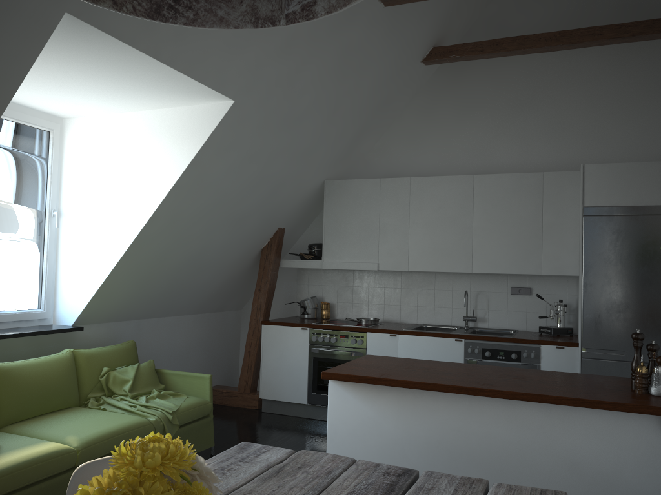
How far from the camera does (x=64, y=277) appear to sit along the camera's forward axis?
4472 millimetres

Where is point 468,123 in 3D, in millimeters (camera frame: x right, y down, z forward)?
(1391, -1254, 5778)

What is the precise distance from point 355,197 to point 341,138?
61cm

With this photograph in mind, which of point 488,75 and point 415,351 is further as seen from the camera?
point 488,75

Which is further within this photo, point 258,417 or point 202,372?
point 202,372

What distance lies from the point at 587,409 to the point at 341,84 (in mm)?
3266

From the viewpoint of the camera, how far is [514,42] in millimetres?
5207

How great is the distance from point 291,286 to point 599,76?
12.3 ft

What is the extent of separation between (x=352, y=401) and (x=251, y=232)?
2.89 metres

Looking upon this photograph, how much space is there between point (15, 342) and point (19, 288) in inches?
892

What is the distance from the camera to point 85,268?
439 cm

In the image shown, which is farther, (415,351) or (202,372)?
(202,372)

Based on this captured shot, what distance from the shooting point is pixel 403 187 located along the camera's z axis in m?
5.53

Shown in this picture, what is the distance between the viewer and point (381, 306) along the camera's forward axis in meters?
6.03

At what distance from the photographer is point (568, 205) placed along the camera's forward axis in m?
4.95

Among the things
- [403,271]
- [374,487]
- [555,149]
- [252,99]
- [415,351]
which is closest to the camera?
[374,487]

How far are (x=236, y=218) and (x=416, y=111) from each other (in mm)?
2273

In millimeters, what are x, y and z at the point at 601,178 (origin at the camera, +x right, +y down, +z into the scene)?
(2176, -551, 4589)

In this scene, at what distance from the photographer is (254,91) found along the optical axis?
4022 mm

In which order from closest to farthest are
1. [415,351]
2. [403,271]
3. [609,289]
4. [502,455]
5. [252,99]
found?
[502,455] → [252,99] → [609,289] → [415,351] → [403,271]

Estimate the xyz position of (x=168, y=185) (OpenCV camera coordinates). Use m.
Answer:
(-1.17, -0.45, 4.13)

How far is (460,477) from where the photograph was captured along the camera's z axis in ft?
6.03

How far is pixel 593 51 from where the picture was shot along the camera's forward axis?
536cm
